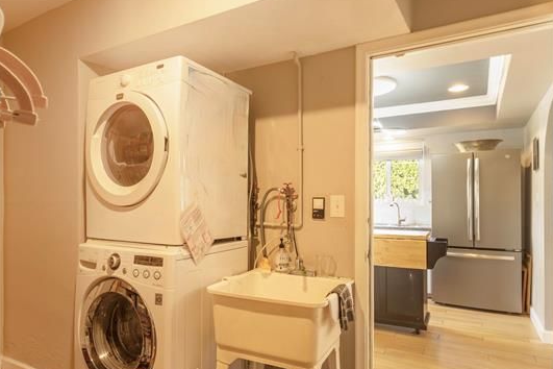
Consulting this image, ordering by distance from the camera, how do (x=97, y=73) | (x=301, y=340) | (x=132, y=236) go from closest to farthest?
(x=301, y=340), (x=132, y=236), (x=97, y=73)

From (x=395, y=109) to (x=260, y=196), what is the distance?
2831 millimetres

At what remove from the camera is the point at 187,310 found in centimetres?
175

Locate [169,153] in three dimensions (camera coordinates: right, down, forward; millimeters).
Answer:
(-505, -141, 1746)

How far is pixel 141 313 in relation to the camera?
68.8 inches

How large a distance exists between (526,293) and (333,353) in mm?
3596

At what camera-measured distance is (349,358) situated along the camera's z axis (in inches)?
85.1

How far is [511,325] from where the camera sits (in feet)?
13.4

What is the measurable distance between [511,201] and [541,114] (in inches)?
39.2

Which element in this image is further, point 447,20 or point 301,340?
point 447,20

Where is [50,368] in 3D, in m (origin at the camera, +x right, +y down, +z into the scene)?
(-1.45, 1.18, 2.25)

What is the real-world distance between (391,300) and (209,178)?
2.59 m

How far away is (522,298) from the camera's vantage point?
14.8 feet

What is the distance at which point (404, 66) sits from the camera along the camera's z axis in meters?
2.83

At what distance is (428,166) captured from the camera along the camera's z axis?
5.73 metres

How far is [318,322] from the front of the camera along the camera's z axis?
1.57m

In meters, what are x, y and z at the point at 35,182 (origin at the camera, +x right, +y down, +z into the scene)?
(-1.61, -0.01, 2.39)

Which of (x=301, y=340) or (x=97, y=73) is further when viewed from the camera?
(x=97, y=73)

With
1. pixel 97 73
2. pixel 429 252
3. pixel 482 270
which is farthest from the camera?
pixel 482 270

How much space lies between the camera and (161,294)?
1.66 m

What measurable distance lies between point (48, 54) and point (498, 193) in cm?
461

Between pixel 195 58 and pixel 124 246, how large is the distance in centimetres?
118

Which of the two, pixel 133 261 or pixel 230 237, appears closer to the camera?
pixel 133 261
